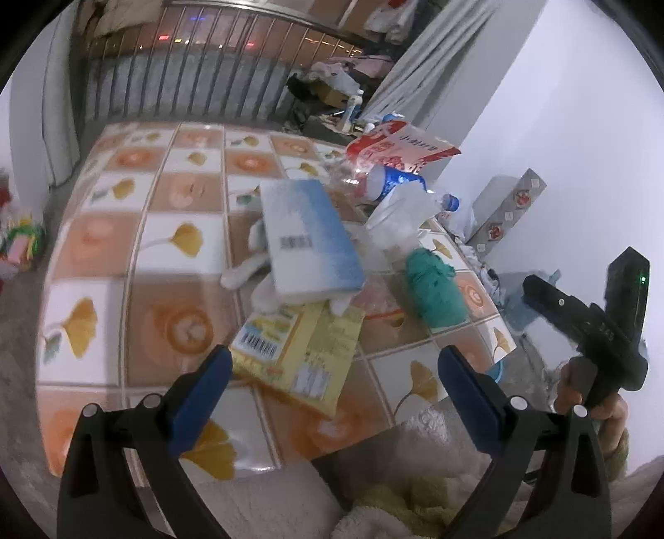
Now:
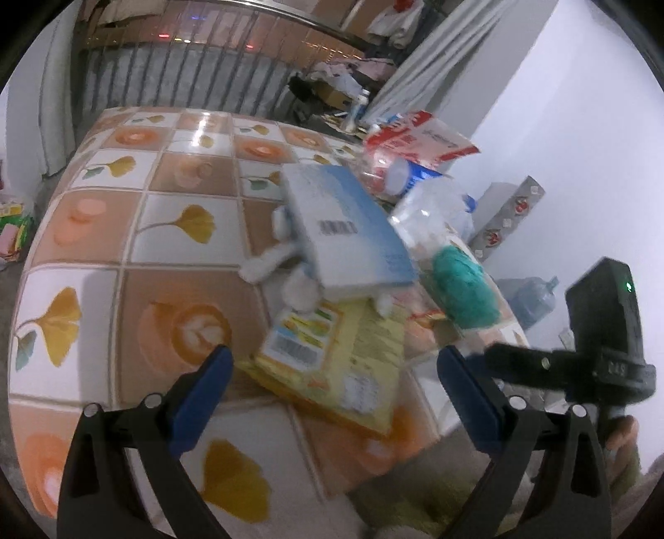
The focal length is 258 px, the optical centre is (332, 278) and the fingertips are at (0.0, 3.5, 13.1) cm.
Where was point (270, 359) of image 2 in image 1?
[238, 351]
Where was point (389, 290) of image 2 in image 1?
[341, 294]
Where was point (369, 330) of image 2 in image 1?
[325, 328]
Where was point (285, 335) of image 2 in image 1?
[252, 332]
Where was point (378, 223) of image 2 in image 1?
[334, 236]
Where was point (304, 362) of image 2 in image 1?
[265, 354]
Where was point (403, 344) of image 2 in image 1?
[356, 340]
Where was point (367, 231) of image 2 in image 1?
[323, 244]
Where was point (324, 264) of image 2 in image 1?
[279, 275]
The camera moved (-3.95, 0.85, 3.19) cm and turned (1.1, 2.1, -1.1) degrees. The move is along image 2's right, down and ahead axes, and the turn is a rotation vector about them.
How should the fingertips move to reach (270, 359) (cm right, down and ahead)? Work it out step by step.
Match in image 1: (238, 351)
Lens distortion: too large to triangulate
Depth ≈ 13.1 cm
Right of the camera ≈ -3.3 cm
Down from the camera ≈ 4.3 cm
Offset = (right, down, depth) - fingertips = (-3.3, 4.3, 13.1) - (0.0, 3.5, 13.1) = (-3.3, 0.8, 0.0) cm
Between the fingers? maybe
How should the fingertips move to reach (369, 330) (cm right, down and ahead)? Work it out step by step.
Match in image 1: (325, 328)
Lens distortion: small
Corrected for the turn = (325, 328) rotated by (-1.1, -2.1, 1.1) degrees = (314, 333)
Disparity in x = 314 - 369 = -55 px
Pixels from centre = 314 - 332 = -18 px
Depth = (focal length · move right - pixels from centre · move ahead) / disparity = (258 · (-3.95) - (-18) · 3.19) / (-55) = (-1019.1 - (-57.42)) / (-55) = -961.68 / (-55) = 17.5 cm
Right of the camera = (x - centre x) · depth / focal length = (369 - 332) · 17.5 / 258 = 2.5 cm
Down from the camera = (y - centre y) · depth / focal length = (330 - 278) · 17.5 / 258 = 3.5 cm
Offset = (right, down, depth) - fingertips = (2.5, 3.5, 17.5) - (0.0, 3.5, 13.1) = (2.5, 0.0, 4.4) cm
Between the fingers? no
